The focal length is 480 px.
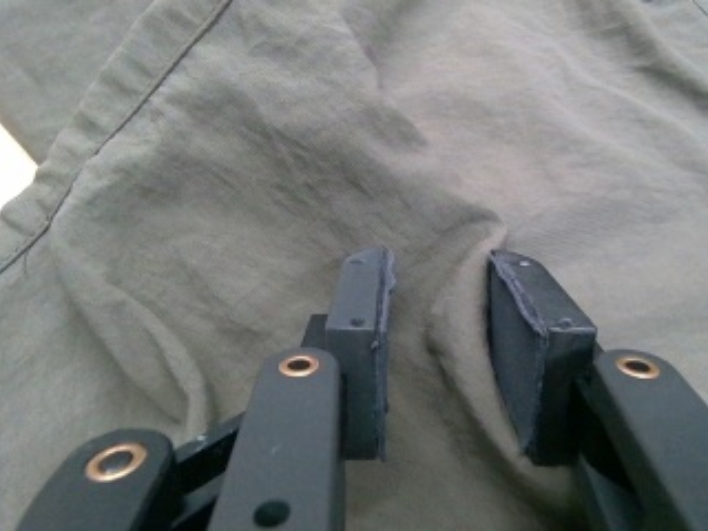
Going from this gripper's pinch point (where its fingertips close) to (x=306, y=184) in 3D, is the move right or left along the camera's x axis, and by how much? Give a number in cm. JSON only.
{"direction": "left", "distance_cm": 3.3}

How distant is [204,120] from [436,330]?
0.336ft

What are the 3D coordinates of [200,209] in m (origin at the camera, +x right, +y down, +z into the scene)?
(-0.046, -0.017, 0.150)

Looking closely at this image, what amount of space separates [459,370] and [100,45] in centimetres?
19.2

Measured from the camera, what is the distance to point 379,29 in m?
0.192

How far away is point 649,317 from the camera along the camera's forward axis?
0.400 feet

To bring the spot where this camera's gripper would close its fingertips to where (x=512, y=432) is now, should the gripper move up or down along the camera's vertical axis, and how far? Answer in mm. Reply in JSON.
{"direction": "down", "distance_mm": 24}

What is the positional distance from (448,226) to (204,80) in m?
0.097

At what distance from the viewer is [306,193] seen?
14.0 cm

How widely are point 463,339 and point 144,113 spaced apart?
0.443 ft

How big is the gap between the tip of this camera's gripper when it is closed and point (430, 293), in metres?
0.003

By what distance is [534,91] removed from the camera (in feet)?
0.574

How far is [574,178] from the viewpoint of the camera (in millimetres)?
158

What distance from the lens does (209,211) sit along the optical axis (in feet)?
0.491

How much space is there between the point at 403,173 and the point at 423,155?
1.7 cm

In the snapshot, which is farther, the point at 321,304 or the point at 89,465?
the point at 321,304

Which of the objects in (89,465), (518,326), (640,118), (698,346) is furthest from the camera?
(640,118)

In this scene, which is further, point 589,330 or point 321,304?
point 321,304

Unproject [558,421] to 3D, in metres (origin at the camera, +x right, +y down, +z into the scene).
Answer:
(0.034, 0.026, 0.077)

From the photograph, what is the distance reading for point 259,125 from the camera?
0.479 feet

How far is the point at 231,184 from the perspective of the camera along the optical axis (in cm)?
14.9

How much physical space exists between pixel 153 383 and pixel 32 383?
0.135 feet

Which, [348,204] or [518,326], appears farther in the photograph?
[348,204]

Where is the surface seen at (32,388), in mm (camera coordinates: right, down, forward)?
(-88, 34, 140)

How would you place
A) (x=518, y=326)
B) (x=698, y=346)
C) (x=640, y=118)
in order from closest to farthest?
(x=518, y=326) → (x=698, y=346) → (x=640, y=118)

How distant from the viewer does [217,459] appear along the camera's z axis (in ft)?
0.231

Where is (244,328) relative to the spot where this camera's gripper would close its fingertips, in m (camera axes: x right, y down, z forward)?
(-0.048, 0.009, 0.017)
